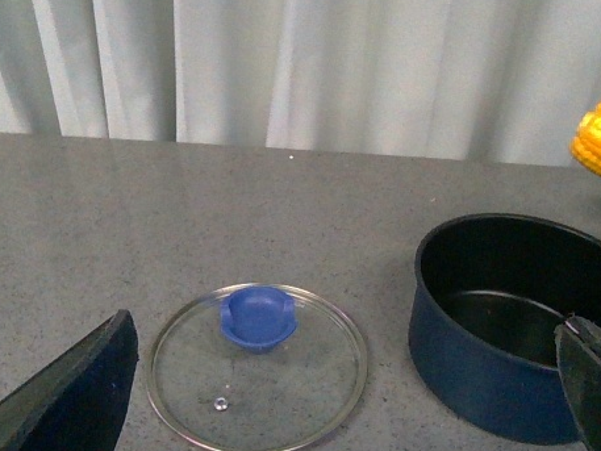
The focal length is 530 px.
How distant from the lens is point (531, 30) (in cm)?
64.4

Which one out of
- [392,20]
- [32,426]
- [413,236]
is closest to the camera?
[32,426]

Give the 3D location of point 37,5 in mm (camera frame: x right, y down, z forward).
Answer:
(-322, -269, 632)

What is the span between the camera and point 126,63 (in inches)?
26.42

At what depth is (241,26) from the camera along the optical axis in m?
0.665

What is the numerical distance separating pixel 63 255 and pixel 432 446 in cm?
38.8

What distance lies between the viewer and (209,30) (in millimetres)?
648

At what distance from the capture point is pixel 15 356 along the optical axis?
408 mm

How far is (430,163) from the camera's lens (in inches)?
28.24

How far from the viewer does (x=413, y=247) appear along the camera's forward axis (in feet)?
1.798

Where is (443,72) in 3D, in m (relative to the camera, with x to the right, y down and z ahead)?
(0.183, -0.195, 0.671)

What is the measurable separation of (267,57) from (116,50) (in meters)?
0.192

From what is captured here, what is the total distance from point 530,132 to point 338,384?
48.3 cm

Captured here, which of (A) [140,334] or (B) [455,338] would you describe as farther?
(A) [140,334]

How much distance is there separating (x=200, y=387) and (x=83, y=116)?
49.2 cm

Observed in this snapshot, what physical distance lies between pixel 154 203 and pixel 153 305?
7.25 inches

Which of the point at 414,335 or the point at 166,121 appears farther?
the point at 166,121

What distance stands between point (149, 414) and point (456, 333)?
21.7cm

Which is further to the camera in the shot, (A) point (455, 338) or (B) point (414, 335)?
(B) point (414, 335)

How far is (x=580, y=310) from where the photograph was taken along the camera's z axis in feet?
1.426

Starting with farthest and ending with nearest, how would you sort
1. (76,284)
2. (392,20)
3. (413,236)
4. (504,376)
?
1. (392,20)
2. (413,236)
3. (76,284)
4. (504,376)

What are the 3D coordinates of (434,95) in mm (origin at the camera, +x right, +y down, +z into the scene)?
(174, -169, 683)

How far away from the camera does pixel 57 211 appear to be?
1.958ft
